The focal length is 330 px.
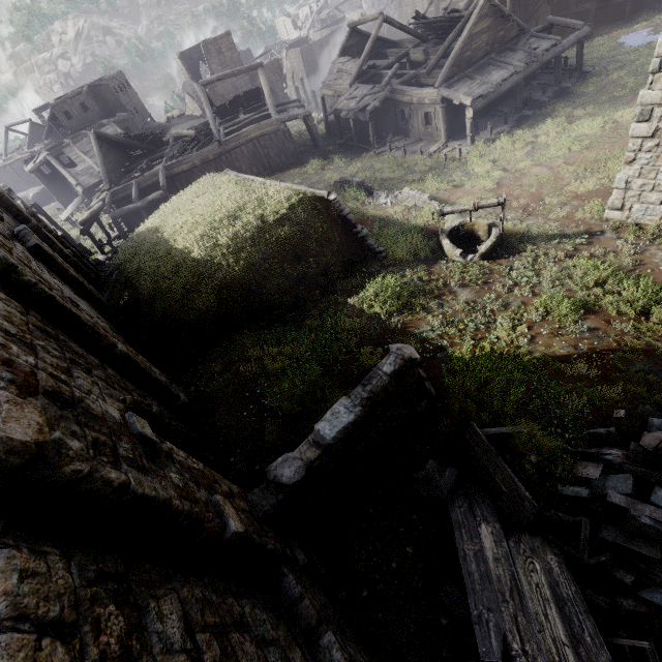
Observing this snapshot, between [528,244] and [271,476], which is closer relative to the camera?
[271,476]

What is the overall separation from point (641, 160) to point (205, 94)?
2762 centimetres

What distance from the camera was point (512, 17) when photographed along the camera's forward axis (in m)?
20.8

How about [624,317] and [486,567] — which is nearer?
[486,567]

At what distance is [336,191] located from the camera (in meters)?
20.0

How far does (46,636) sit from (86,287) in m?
11.1

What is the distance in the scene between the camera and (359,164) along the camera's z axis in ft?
76.7

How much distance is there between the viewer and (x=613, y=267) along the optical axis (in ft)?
30.6

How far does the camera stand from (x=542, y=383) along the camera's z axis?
743cm

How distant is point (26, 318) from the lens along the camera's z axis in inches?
182

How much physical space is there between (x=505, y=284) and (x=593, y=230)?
15.5ft

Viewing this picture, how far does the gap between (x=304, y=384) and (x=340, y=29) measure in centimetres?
6975

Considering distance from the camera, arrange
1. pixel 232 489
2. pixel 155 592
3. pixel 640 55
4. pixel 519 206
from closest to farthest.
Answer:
pixel 155 592 < pixel 232 489 < pixel 519 206 < pixel 640 55

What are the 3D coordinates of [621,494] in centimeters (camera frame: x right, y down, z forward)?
(449, 254, 512)

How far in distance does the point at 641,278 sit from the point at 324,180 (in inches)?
716

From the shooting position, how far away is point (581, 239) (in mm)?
11531

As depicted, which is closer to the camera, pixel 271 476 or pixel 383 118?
pixel 271 476

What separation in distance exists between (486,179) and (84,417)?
64.1 feet

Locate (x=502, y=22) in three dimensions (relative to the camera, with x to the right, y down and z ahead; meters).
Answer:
(10.80, -19.47, 20.88)

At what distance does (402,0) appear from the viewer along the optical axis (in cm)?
5494

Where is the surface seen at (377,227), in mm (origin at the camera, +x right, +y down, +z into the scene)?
(2123, -4794, 15266)

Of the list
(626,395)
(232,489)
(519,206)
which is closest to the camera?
(232,489)

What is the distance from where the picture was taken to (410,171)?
20.7 m
